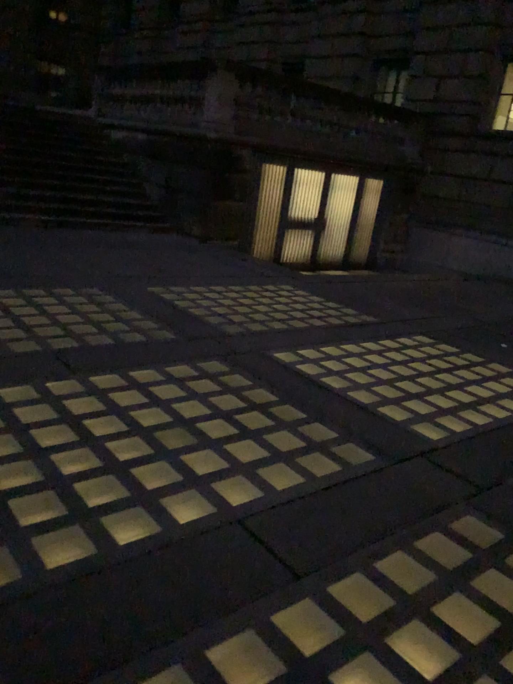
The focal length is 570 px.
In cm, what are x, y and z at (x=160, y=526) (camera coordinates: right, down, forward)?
(-38, 77, 226)

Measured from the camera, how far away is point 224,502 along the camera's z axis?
2.49m

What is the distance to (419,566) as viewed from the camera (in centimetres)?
226

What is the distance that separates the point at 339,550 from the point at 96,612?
973mm

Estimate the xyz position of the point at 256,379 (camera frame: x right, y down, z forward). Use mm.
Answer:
(7, 316, 3982)

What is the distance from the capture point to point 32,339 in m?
4.04

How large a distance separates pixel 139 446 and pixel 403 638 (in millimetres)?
1511

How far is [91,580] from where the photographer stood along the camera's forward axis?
1.92 metres

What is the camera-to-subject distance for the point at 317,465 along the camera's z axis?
2932mm

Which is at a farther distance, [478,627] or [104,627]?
[478,627]

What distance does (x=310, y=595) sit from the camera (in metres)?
2.01

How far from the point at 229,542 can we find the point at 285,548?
22cm

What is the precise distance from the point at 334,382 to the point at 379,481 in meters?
1.36

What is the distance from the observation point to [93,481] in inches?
98.6

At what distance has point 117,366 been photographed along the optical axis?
3.80m

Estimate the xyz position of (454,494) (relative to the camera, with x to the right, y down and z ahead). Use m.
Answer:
(1.00, 0.80, 2.84)

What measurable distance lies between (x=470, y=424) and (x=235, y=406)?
5.13ft

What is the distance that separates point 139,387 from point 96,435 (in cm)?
67

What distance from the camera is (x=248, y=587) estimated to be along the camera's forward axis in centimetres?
200
